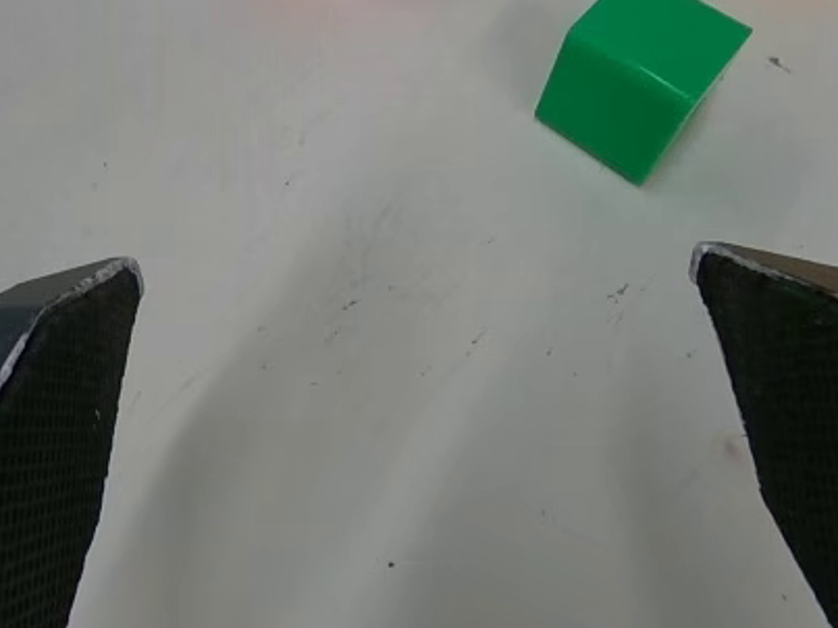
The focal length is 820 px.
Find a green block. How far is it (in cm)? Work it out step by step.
Position in the image: (647, 48)
Endpoints: (574, 28), (695, 108)
Apparent size = sqrt((695 - 574)**2 + (108 - 28)**2) = 145 px
Real size ~ 2.8 cm
Depth = focal length * real size / apparent size = 820 * 2.8 / 145 = 15.8 cm
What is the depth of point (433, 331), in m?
0.153
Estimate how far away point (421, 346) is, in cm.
15.1
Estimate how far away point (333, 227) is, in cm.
16.4
